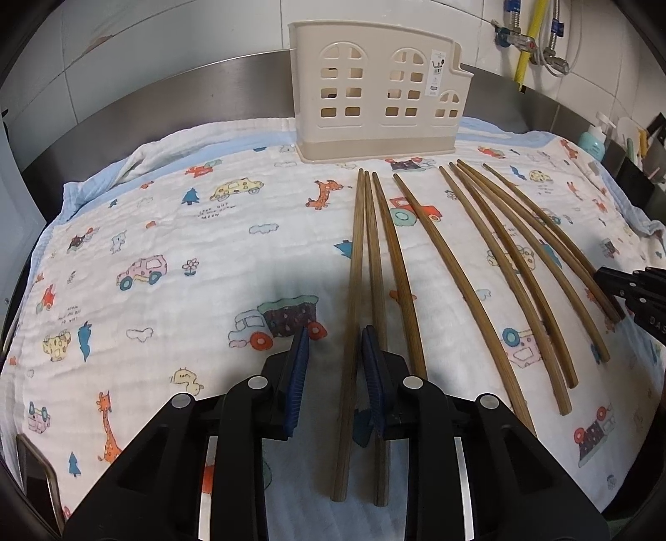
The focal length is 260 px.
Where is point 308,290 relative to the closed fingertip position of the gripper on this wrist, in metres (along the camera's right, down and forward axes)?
(-0.015, -0.022, 0.015)

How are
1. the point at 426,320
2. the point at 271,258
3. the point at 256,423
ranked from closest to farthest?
the point at 256,423 → the point at 426,320 → the point at 271,258

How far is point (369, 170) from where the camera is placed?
0.752 ft

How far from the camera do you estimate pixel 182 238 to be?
17.3 centimetres

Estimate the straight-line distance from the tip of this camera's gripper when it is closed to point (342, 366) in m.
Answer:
0.017

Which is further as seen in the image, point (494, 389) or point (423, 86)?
point (423, 86)

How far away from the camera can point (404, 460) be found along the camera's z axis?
0.291 ft

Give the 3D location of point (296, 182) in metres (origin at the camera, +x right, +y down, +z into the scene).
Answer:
(-0.035, -0.077, 0.216)

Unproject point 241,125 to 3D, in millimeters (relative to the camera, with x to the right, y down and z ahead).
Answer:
(-118, -181, 271)

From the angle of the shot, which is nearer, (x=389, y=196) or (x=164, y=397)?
(x=164, y=397)

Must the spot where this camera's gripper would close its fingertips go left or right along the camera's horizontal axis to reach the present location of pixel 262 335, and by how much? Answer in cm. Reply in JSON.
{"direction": "left", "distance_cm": 3.8}

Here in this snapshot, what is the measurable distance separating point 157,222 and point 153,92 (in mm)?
195

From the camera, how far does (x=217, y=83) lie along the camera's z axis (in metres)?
0.230

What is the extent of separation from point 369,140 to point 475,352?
0.689 feet

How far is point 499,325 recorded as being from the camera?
13.0 cm

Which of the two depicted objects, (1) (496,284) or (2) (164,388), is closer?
(2) (164,388)

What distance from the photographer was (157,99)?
211mm

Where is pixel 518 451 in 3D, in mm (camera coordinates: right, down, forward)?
(50, 50, 43)

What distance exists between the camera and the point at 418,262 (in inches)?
6.29

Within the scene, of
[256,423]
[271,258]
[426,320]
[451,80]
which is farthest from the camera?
[451,80]

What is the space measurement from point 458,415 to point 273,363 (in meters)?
0.067

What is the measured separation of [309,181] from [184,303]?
145mm

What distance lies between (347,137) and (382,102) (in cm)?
4.9

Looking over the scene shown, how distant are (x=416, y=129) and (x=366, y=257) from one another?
169 millimetres

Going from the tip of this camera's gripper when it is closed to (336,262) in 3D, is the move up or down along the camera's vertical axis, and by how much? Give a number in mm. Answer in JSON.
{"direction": "up", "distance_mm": 39}

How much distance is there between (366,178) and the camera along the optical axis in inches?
8.48

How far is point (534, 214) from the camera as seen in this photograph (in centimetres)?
20.4
